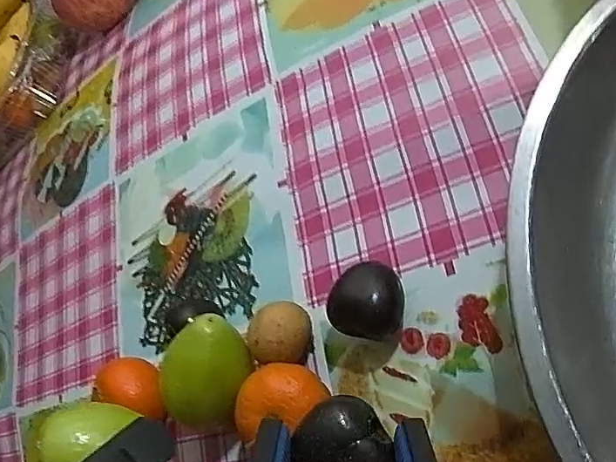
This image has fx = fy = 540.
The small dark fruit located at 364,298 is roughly twenty-eight millimetres across.
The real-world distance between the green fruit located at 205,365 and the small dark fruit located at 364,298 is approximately sixty-six millimetres.
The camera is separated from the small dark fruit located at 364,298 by one hundred eighty-seven millimetres.
